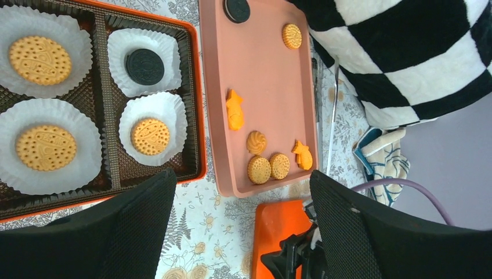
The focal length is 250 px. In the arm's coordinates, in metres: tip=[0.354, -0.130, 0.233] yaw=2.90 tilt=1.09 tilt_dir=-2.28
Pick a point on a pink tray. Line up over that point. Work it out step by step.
Pink tray: at (252, 65)
Where the gripper would land: (133, 161)
Error right in the picture ≈ 0.187 m
Error up in the picture ≈ 0.161 m
Picture right, in the arm's axes = (cos(yaw), sin(yaw)) = (cos(2.90), sin(2.90)) = (-0.971, 0.239)
Picture up, in the arm's axes = (-sin(yaw), cos(yaw)) = (-0.239, -0.971)
Move = error right * picture right + error up * picture up = 0.187 * (-0.971, 0.239) + 0.161 * (-0.239, -0.971) = (-0.220, -0.112) m
Target = tip + move = (0.354, -0.130) + (-0.220, -0.112) = (0.134, -0.242) m
Distance to move = sqrt((-0.220)^2 + (-0.112)^2) = 0.247 m
Lined up already (within 0.02 m)? 0.247 >= 0.02, so no
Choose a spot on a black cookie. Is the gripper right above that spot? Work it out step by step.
Black cookie: at (144, 64)
Where the gripper would land: (133, 161)
Error right in the picture ≈ 0.007 m
Error up in the picture ≈ 0.123 m
Picture right, in the arm's axes = (cos(yaw), sin(yaw)) = (cos(2.90), sin(2.90)) = (-0.971, 0.239)
Picture up, in the arm's axes = (-sin(yaw), cos(yaw)) = (-0.239, -0.971)
Move = error right * picture right + error up * picture up = 0.007 * (-0.971, 0.239) + 0.123 * (-0.239, -0.971) = (-0.036, -0.118) m
Target = tip + move = (0.354, -0.130) + (-0.036, -0.118) = (0.318, -0.248) m
Distance to move = sqrt((-0.036)^2 + (-0.118)^2) = 0.123 m
Lined up (within 0.02 m)? 0.123 >= 0.02, so no
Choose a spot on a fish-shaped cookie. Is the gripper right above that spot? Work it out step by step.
Fish-shaped cookie: at (234, 100)
Where the gripper would land: (133, 161)
Error right in the picture ≈ 0.140 m
Error up in the picture ≈ 0.092 m
Picture right, in the arm's axes = (cos(yaw), sin(yaw)) = (cos(2.90), sin(2.90)) = (-0.971, 0.239)
Picture up, in the arm's axes = (-sin(yaw), cos(yaw)) = (-0.239, -0.971)
Move = error right * picture right + error up * picture up = 0.140 * (-0.971, 0.239) + 0.092 * (-0.239, -0.971) = (-0.158, -0.056) m
Target = tip + move = (0.354, -0.130) + (-0.158, -0.056) = (0.196, -0.186) m
Distance to move = sqrt((-0.158)^2 + (-0.056)^2) = 0.168 m
Lined up (within 0.02 m)? 0.168 >= 0.02, so no
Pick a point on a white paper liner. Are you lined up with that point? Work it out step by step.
White paper liner: at (33, 113)
Where the gripper would land: (133, 161)
Error right in the picture ≈ -0.099 m
Error up in the picture ≈ 0.051 m
Picture right, in the arm's axes = (cos(yaw), sin(yaw)) = (cos(2.90), sin(2.90)) = (-0.971, 0.239)
Picture up, in the arm's axes = (-sin(yaw), cos(yaw)) = (-0.239, -0.971)
Move = error right * picture right + error up * picture up = -0.099 * (-0.971, 0.239) + 0.051 * (-0.239, -0.971) = (0.084, -0.073) m
Target = tip + move = (0.354, -0.130) + (0.084, -0.073) = (0.438, -0.203) m
Distance to move = sqrt(0.084^2 + (-0.073)^2) = 0.111 m
Lined up (within 0.02 m)? 0.111 >= 0.02, so no
